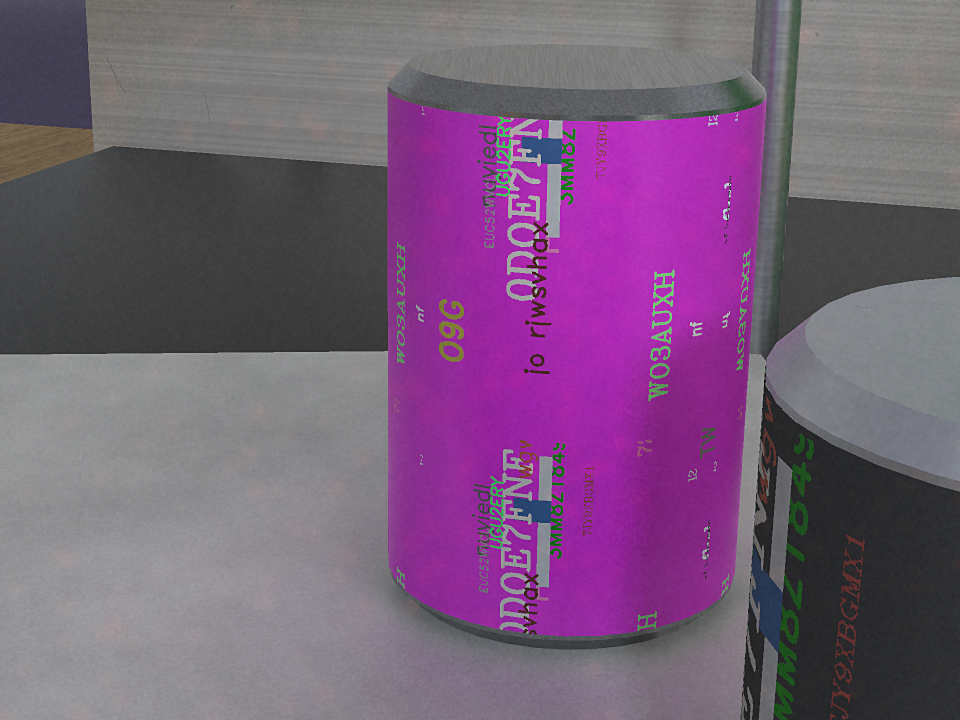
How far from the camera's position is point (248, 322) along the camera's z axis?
1.884 feet

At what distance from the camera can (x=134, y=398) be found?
1.531 feet

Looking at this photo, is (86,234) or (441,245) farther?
(86,234)

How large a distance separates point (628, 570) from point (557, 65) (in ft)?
0.324

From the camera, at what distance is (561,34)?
80.0 centimetres

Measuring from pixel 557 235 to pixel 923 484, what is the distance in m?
0.148

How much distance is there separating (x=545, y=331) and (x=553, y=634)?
0.201 feet

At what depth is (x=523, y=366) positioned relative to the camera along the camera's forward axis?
306 millimetres

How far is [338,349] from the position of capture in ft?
1.791

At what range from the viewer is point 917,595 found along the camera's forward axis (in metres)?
0.159

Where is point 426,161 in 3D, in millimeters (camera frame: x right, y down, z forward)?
(-10, -37, 306)

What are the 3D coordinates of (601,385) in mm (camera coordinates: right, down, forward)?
(22, 5, 306)

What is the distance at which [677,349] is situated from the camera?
309 millimetres

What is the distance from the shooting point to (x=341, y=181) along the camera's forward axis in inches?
31.83

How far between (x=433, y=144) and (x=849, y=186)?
0.512 meters

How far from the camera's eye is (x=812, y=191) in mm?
786

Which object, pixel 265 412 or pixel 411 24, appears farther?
pixel 411 24

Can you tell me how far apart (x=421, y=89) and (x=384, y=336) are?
0.258 metres

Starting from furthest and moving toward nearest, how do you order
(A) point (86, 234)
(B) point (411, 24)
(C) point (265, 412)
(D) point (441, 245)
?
(B) point (411, 24), (A) point (86, 234), (C) point (265, 412), (D) point (441, 245)

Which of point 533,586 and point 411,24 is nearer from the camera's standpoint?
point 533,586

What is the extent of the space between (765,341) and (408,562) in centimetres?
21.1

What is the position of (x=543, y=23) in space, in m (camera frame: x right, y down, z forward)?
(0.031, -0.163, 0.801)

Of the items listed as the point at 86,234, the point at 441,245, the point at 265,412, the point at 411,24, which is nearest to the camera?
the point at 441,245
